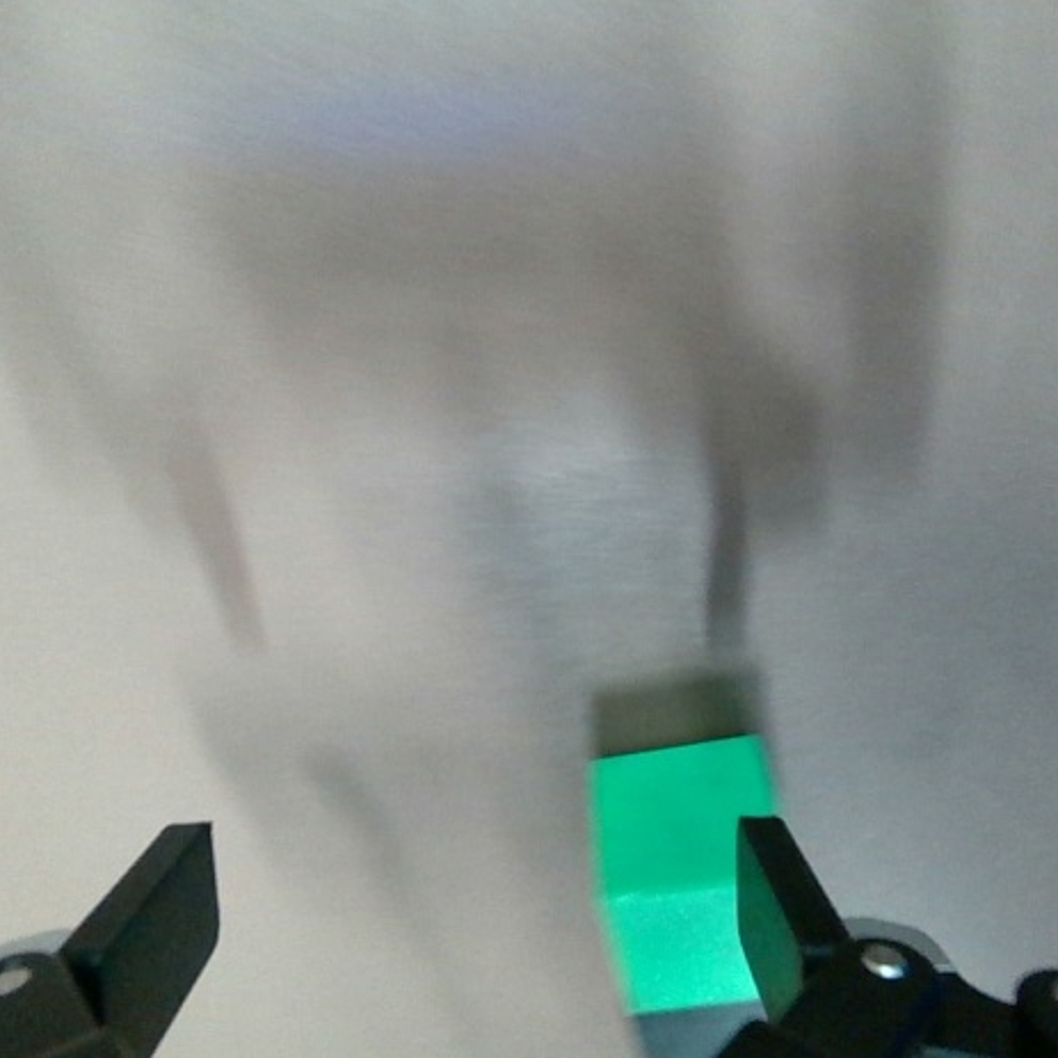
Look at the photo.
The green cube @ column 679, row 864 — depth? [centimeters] That's 15.8 cm.
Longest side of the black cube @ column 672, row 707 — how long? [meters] About 0.032 m.
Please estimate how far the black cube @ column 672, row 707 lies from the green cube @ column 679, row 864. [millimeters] Roughly 30 mm.
